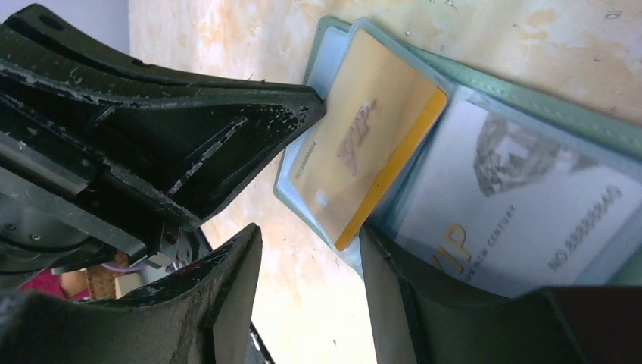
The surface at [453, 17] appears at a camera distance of 11 centimeters.
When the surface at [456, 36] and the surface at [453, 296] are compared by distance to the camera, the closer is the surface at [453, 296].
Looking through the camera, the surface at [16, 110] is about 11 centimeters away.
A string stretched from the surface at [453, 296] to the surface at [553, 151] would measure 5 centimeters.
